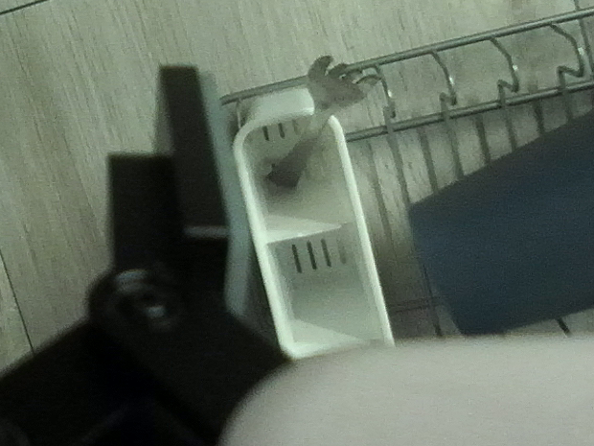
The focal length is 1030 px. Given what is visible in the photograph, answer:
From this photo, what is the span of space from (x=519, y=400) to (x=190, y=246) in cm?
4.0

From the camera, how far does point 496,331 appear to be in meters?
0.482

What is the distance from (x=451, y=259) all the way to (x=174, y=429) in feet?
1.260

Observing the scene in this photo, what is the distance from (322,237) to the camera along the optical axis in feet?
1.508

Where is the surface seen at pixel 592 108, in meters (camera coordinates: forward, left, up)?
(0.520, -0.136, 0.055)

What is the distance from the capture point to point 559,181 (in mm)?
462

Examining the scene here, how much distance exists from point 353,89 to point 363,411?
1.443ft

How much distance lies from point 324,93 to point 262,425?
1.458 feet

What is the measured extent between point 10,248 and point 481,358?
484 millimetres

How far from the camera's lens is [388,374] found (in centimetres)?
8.3

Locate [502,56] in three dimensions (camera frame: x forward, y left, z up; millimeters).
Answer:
(514, -95, 80)

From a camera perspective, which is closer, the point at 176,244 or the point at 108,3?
the point at 176,244

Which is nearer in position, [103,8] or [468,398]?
[468,398]

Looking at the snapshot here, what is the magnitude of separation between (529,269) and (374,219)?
0.300 ft

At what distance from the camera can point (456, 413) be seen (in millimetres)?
81

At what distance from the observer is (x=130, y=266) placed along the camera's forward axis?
111 mm

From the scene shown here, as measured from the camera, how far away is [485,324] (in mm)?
479

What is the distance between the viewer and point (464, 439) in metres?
0.079

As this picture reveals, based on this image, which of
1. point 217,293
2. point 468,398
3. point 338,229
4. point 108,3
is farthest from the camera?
point 108,3

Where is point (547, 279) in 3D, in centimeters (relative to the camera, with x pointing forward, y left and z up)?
(46.7, -10.2, -2.2)

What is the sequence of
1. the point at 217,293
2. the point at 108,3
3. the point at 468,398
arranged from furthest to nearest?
the point at 108,3 > the point at 217,293 > the point at 468,398

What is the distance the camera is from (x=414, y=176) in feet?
1.741

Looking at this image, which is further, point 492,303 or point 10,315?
point 10,315
